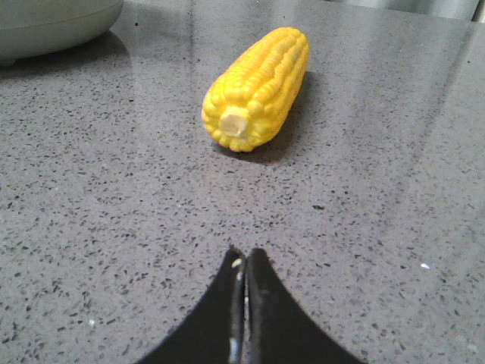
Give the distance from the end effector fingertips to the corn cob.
4.7 inches.
